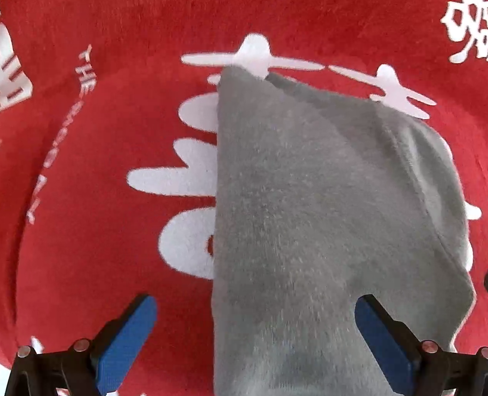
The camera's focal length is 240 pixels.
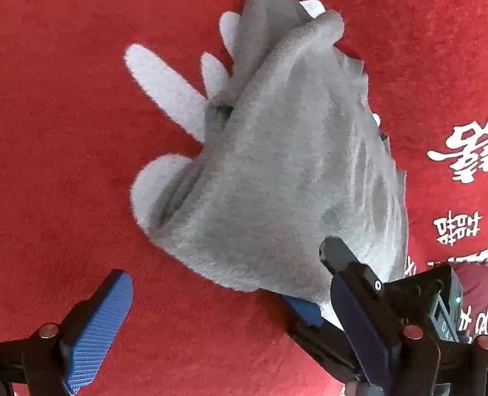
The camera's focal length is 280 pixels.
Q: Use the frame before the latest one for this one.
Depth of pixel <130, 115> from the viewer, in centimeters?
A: 24.0
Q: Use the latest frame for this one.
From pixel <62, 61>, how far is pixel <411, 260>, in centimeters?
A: 78.5
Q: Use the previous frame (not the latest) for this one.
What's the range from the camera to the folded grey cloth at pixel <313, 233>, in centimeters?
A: 13.2
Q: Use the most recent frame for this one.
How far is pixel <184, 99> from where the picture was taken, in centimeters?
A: 16.2
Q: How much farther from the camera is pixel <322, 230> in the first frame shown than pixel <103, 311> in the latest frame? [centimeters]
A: 5.1
